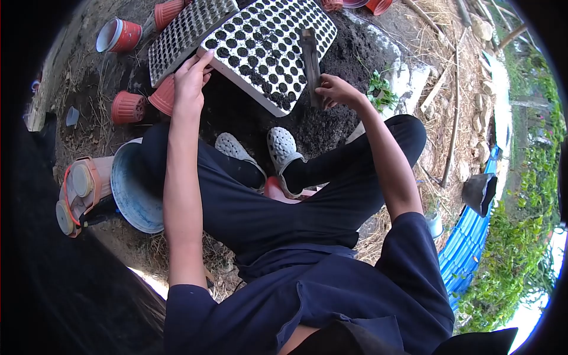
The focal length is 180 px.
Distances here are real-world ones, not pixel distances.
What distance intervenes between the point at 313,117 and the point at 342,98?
0.30m

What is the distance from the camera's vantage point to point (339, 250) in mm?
439

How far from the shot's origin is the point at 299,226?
1.455ft

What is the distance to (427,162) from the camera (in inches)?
34.05

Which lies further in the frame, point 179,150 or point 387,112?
point 387,112

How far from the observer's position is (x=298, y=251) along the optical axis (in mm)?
426

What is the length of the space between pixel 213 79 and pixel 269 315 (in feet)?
2.62

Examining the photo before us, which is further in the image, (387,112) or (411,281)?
(387,112)

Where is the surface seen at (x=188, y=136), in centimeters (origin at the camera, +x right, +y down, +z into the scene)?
(-18.0, -7.8, 26.6)

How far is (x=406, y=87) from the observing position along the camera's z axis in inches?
28.88

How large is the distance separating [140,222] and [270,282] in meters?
0.52

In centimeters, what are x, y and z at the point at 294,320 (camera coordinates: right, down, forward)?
(0.0, 17.8, 18.4)

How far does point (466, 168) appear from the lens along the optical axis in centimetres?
93.7

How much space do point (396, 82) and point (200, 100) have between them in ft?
2.82

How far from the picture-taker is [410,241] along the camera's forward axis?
24.5cm

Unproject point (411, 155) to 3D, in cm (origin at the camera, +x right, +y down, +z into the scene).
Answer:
(31.0, -6.9, 40.6)

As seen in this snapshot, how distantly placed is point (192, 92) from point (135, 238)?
99.6cm

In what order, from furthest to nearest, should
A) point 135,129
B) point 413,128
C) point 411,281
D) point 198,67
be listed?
point 135,129, point 413,128, point 198,67, point 411,281

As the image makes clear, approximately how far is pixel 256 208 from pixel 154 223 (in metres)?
0.41

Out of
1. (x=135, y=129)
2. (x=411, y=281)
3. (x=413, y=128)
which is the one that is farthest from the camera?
(x=135, y=129)

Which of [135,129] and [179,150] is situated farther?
[135,129]

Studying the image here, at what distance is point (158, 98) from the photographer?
1.668 feet

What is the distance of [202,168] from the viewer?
353 mm
